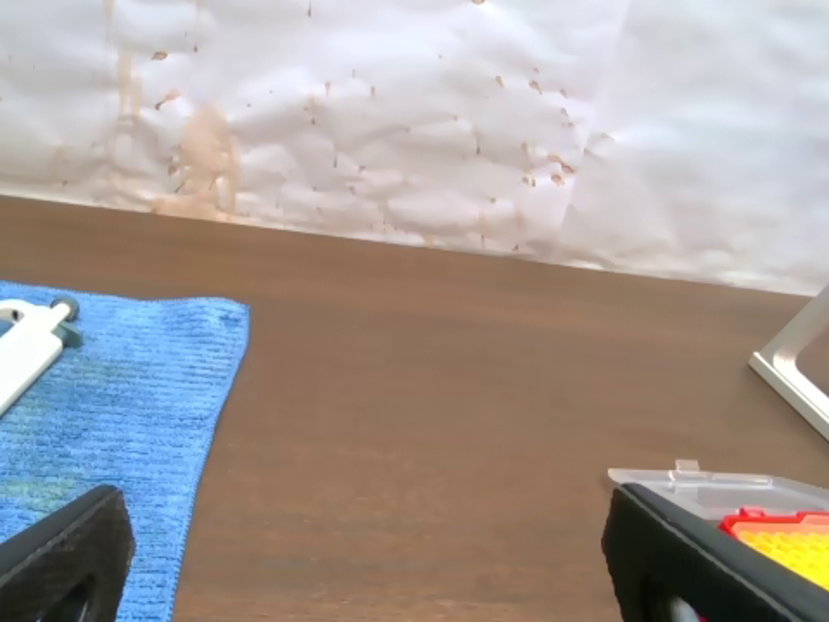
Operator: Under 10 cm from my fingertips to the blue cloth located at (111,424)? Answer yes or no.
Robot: no
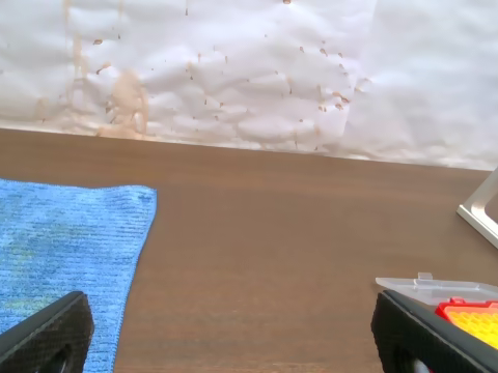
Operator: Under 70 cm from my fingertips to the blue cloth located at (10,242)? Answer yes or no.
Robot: yes
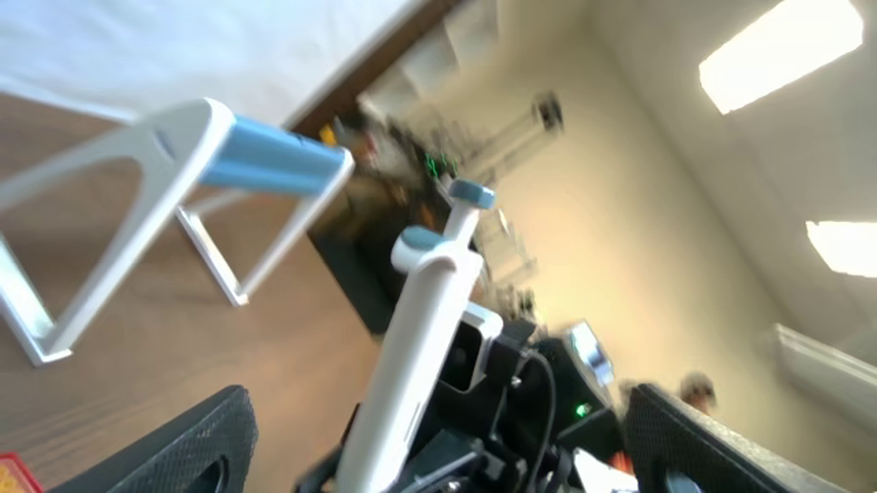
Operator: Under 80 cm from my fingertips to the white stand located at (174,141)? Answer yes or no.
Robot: yes
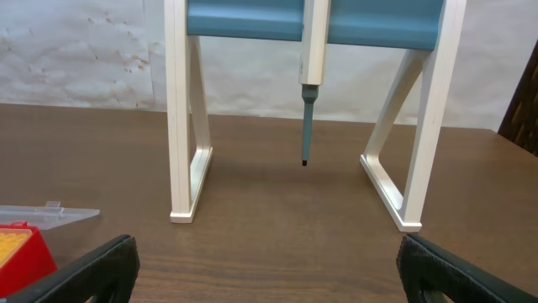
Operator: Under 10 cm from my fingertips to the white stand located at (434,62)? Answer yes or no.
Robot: no
